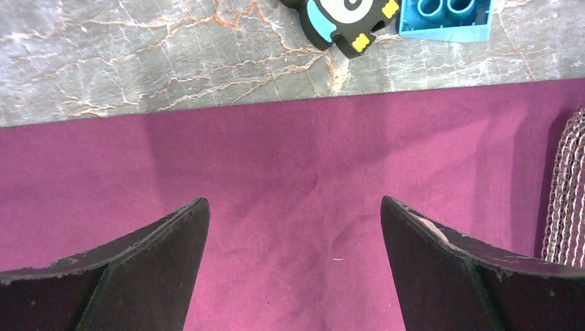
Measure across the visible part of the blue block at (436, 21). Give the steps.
True size ≈ 4.8 cm
Opposite edges: (399, 21), (490, 21)
Size in the image = 490 - 399 = 91 px
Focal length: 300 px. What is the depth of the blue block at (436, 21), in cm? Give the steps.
Depth = focal length · true size / size in the image = 300 · 4.8 / 91 = 15.8 cm
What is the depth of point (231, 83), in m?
0.174
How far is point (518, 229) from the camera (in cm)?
23.8
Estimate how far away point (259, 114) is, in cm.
18.1
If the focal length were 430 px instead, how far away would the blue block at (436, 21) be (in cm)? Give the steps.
Depth = focal length · true size / size in the image = 430 · 4.8 / 91 = 22.7 cm
